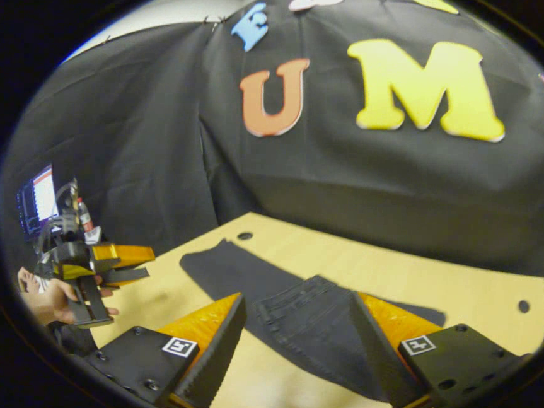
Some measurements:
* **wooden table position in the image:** (460, 285)
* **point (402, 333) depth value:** 68 mm
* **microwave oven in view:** no
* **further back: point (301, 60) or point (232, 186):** point (232, 186)
